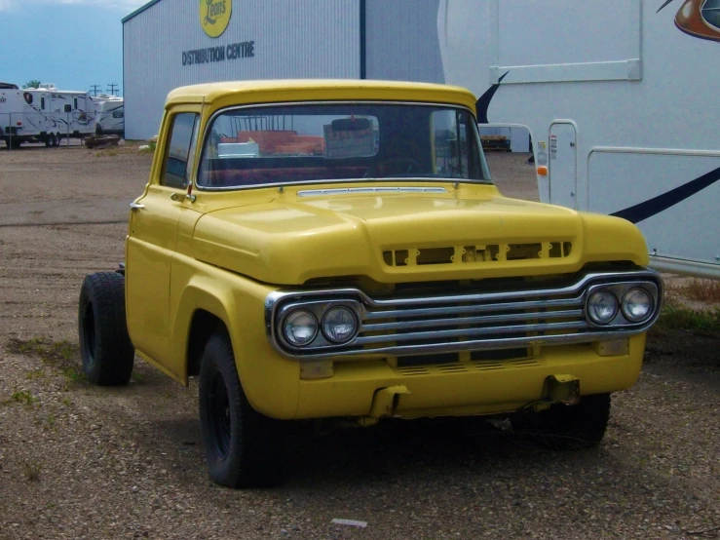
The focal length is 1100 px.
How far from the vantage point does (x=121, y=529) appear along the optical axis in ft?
14.5

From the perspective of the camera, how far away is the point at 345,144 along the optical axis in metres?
5.67

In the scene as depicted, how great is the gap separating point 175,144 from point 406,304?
7.08ft

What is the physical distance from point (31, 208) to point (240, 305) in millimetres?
15864

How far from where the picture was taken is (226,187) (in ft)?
17.9

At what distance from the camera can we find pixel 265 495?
15.6 feet

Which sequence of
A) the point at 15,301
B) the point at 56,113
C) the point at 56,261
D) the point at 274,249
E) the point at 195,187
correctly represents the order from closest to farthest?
1. the point at 274,249
2. the point at 195,187
3. the point at 15,301
4. the point at 56,261
5. the point at 56,113

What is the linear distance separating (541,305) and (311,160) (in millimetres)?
1582

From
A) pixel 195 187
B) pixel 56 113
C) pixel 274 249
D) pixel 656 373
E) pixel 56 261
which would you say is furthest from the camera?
pixel 56 113

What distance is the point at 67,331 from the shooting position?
8695 mm

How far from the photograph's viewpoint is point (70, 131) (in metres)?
48.5

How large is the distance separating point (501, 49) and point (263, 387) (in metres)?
4.82

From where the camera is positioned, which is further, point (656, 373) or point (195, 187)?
point (656, 373)

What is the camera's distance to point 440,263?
4535 millimetres

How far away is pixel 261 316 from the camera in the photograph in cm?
430

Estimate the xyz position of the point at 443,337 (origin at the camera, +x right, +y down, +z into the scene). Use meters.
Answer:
(0.34, 0.28, 4.51)

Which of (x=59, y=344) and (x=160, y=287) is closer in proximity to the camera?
(x=160, y=287)

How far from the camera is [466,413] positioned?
4754mm

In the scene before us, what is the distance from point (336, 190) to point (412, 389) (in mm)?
1372

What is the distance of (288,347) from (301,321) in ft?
0.38

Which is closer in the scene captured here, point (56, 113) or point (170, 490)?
point (170, 490)

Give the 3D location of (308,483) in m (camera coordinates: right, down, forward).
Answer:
(-0.23, 0.97, 4.95)

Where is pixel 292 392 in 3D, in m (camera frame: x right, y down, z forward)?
(-0.27, 0.49, 4.36)
